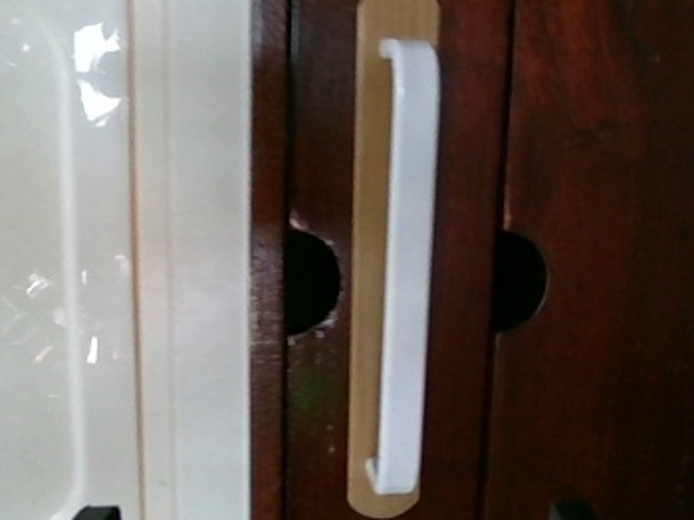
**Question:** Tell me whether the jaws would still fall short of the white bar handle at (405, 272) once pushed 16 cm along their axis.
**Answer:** no

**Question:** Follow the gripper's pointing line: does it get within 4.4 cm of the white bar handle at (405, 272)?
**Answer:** yes

